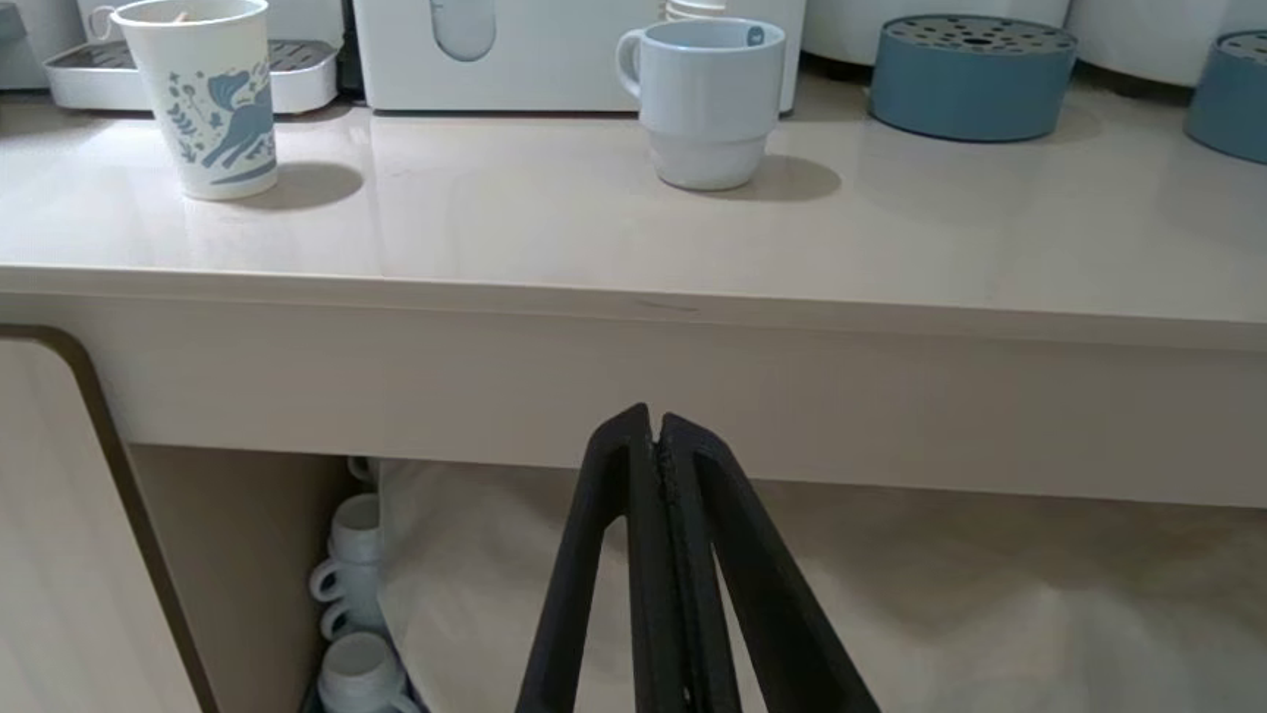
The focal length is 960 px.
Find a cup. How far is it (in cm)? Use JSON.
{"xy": [698, 66], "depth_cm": 48.0}
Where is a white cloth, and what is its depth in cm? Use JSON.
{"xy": [1077, 631], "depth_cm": 67.2}
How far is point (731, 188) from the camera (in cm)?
52.9
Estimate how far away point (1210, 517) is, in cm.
72.1
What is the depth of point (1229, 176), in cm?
54.5
